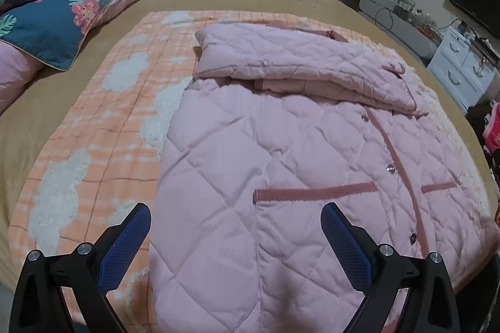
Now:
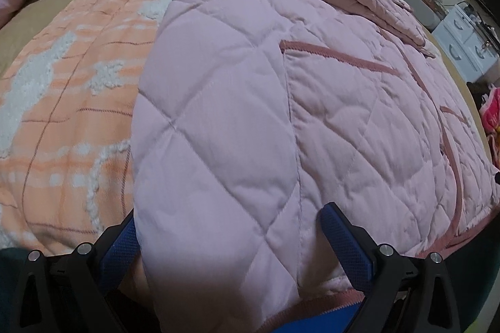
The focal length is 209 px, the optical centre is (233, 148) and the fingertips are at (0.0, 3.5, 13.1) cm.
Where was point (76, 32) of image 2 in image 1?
[89, 153]
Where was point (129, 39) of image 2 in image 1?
[136, 174]
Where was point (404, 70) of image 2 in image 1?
[380, 169]
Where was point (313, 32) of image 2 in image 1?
[288, 166]
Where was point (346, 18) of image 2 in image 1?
[329, 118]
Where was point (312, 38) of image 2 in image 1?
[283, 178]
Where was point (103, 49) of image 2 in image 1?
[116, 183]
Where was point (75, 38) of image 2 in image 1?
[90, 160]
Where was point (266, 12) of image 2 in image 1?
[246, 152]
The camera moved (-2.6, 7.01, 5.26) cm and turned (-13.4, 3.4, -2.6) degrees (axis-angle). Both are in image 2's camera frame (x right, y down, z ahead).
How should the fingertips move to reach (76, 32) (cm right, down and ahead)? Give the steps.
In image 1: (89, 153)
Lens distortion: too large to triangulate
Depth by eye ≈ 15.0 cm
Right of the camera ≈ -17.0 cm
Down from the camera ≈ -12.5 cm
From the fingertips = (right, down, depth) − fingertips = (-17.0, -12.5, 15.0) − (0.0, 3.5, 13.1) = (-17.0, -16.0, 1.9) cm
Between the fingers? no
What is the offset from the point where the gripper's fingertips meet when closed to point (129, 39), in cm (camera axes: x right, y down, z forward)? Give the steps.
In image 1: (136, 174)
Lens distortion: too large to triangulate
Depth by eye ≈ 14.8 cm
Right of the camera ≈ -9.1 cm
Down from the camera ≈ -9.6 cm
From the fingertips = (right, down, depth) − fingertips = (-9.1, -9.6, 14.8) − (0.0, 3.5, 13.1) = (-9.1, -13.1, 1.7) cm
Between the fingers? no
